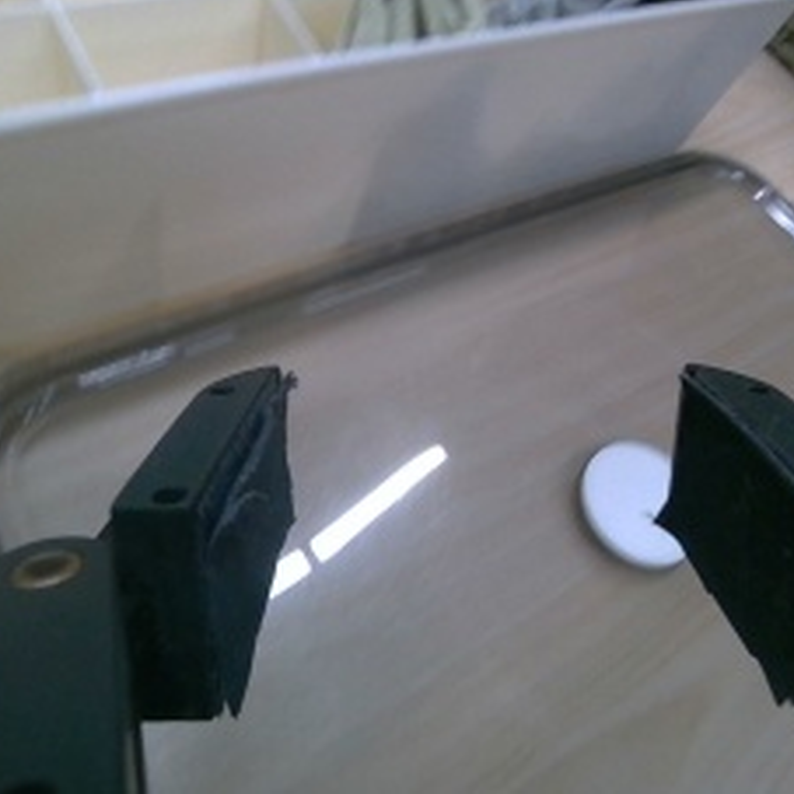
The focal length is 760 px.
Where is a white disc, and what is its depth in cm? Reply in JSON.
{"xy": [627, 501], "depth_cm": 20.3}
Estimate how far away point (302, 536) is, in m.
0.180
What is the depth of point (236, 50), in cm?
22.1
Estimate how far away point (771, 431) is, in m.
0.083
